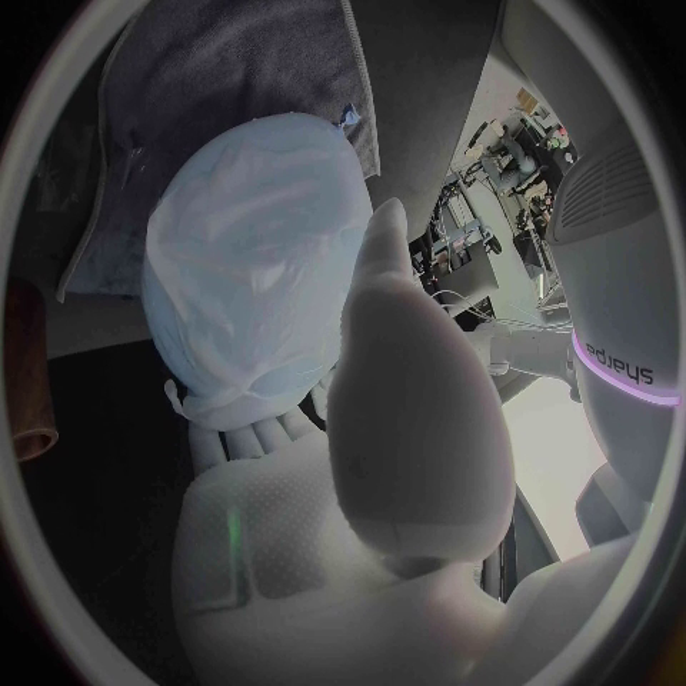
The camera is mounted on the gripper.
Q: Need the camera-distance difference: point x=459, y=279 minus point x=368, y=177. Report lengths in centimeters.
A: 81.6 cm
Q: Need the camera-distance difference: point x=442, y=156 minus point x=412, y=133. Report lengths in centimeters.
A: 6.1 cm
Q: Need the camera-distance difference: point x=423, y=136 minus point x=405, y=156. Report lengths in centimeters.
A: -3.2 cm
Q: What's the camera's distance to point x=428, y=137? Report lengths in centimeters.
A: 20.8 cm
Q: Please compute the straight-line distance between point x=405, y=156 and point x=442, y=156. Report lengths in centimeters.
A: 9.4 cm
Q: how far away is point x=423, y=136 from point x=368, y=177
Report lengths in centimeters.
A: 10.2 cm
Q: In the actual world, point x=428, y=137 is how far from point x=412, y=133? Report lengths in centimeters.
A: 3.7 cm
